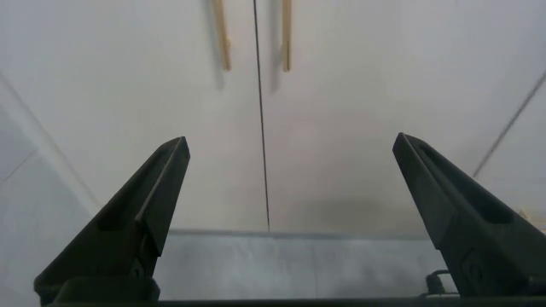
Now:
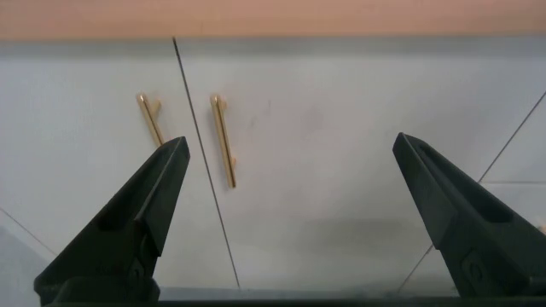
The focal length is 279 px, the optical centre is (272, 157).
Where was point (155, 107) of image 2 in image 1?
out of view
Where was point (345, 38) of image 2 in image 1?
out of view
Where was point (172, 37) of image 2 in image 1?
out of view
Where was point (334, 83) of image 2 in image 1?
out of view
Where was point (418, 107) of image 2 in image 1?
out of view
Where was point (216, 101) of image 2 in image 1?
out of view
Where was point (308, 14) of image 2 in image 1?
out of view
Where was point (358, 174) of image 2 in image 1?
[418, 59]
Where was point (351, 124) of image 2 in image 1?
out of view
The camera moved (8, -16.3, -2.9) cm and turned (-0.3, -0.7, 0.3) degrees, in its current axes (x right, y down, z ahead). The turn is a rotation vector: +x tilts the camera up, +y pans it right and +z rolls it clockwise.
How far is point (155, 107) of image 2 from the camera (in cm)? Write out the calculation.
Same point in image 1: out of view, so can't triangulate
Estimated depth ~ 32.1 cm
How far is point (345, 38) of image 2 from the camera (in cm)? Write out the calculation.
Same point in image 1: out of view, so can't triangulate
Estimated depth ~ 26.3 cm
